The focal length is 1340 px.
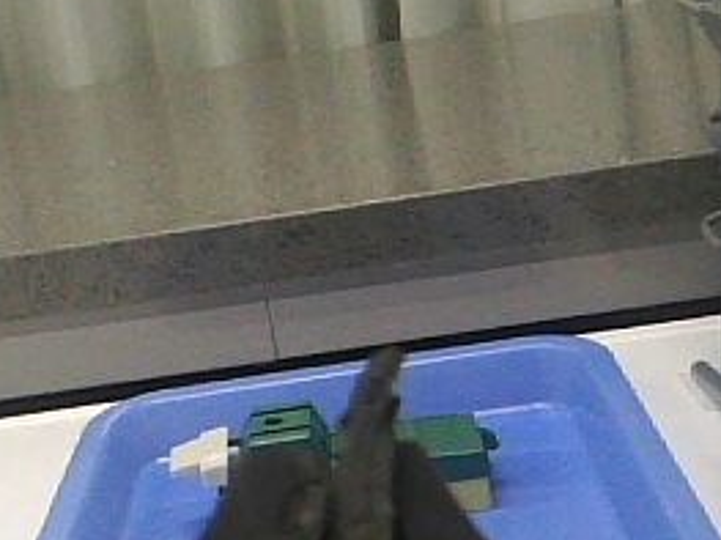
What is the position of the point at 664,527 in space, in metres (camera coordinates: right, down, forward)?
(0.113, 0.096, 0.509)

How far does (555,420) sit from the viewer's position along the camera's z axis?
0.657 meters

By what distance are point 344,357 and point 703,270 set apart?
0.209 metres

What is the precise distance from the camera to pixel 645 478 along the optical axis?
541 millimetres

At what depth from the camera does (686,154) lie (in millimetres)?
743

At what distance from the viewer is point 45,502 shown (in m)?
0.662

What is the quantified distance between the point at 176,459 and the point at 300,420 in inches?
2.24

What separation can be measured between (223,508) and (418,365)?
0.577 metres

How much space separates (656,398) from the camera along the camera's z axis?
0.673m

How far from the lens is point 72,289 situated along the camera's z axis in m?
0.758

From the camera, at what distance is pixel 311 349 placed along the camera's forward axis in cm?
77.8

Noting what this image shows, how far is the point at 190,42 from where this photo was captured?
1.342 m

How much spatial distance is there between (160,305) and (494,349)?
20.1cm

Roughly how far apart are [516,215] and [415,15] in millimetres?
618

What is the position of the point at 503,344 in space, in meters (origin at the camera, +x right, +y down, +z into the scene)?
(0.072, 0.038, 0.687)

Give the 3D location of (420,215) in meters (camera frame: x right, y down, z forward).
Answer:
(0.033, -0.031, 0.746)

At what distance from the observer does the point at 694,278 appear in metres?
0.765
